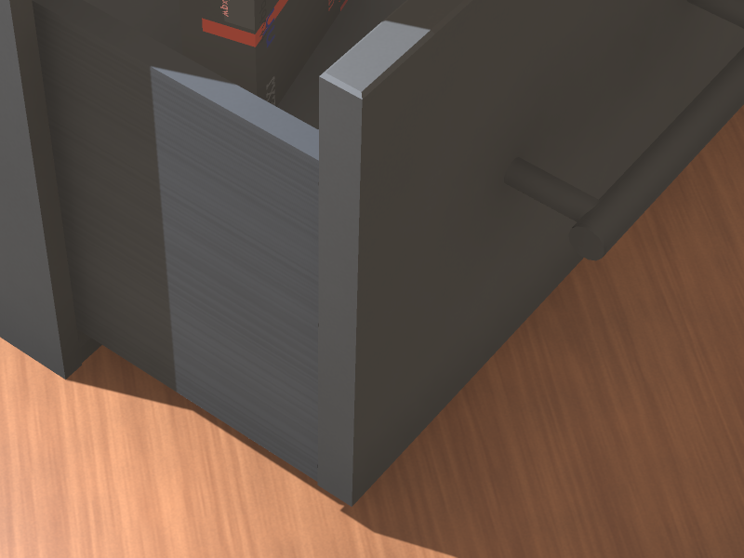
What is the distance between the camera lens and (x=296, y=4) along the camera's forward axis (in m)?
0.646

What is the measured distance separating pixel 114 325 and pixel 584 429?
14.0cm

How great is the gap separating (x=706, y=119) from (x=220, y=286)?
13.9 centimetres

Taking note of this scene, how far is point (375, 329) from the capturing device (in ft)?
1.677

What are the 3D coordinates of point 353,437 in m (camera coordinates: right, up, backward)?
(-0.005, -0.042, -0.535)

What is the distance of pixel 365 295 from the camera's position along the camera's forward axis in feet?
1.624

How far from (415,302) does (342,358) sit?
0.026 m

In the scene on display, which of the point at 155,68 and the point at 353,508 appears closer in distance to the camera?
the point at 155,68

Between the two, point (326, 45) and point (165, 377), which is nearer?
point (165, 377)

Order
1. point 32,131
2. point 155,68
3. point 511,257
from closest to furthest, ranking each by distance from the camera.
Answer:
point 155,68 → point 32,131 → point 511,257

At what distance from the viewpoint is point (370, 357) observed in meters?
0.517

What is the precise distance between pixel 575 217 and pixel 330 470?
0.322ft

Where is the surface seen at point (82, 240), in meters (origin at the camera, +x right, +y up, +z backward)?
(-0.081, 0.011, -0.566)

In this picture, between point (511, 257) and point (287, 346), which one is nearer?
point (287, 346)

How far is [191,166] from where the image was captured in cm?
50.6

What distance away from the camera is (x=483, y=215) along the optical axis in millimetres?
535

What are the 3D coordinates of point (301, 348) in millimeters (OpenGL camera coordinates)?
(-18, -18, -527)

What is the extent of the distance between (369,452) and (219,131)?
0.109m

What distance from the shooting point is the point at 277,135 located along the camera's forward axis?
1.559ft

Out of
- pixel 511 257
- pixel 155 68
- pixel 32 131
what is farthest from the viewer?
pixel 511 257

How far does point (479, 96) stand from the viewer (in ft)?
1.623

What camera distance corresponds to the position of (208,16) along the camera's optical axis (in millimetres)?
622

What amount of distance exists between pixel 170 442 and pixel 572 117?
14.9cm
